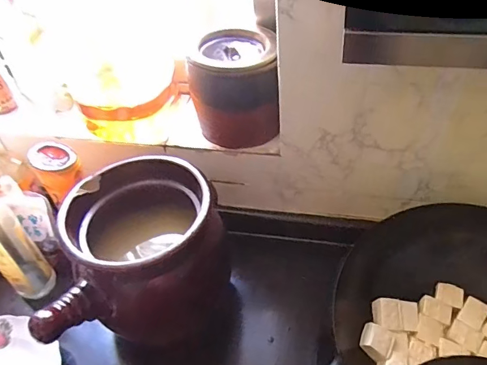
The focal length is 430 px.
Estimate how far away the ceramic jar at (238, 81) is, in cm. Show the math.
Opposite edges: (234, 27), (234, 149)
Real size: about 18.6 cm
Apparent size = 149 - 27 = 122 px
Distance = focal length * real size / apparent size = 430 * 18.6 / 122 = 65.6 cm
